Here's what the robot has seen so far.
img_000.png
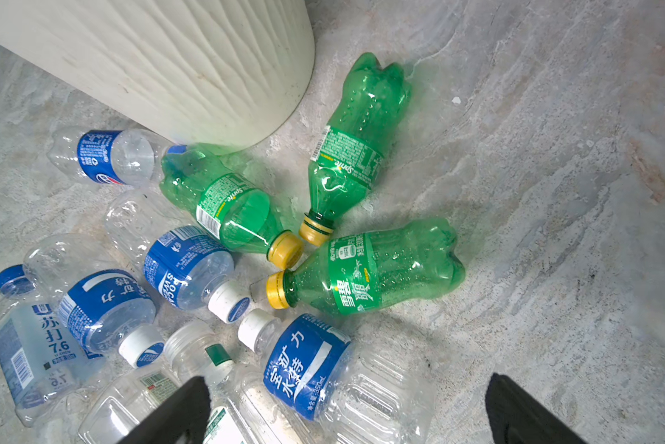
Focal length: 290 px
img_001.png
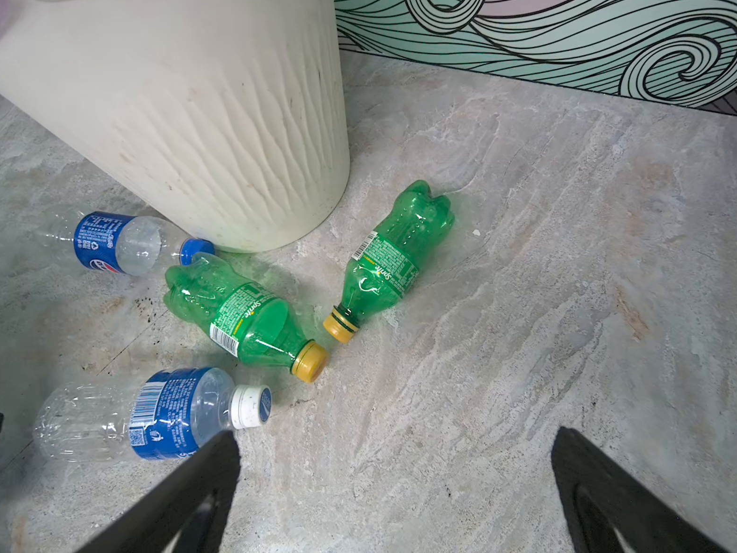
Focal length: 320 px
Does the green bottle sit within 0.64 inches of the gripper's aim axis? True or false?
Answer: false
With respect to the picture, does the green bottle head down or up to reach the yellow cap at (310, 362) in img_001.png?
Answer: down
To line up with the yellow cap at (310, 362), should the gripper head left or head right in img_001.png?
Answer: left
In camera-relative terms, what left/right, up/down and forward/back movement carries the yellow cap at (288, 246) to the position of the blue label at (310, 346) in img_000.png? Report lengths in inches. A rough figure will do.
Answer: right 1 inch, down 3 inches, back 1 inch
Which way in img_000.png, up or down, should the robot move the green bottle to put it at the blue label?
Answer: down
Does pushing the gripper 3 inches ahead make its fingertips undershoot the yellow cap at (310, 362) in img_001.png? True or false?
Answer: true
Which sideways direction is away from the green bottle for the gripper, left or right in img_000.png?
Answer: left
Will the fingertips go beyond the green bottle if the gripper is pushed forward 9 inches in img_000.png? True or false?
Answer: true
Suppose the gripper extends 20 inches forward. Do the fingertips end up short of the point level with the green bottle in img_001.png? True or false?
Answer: false
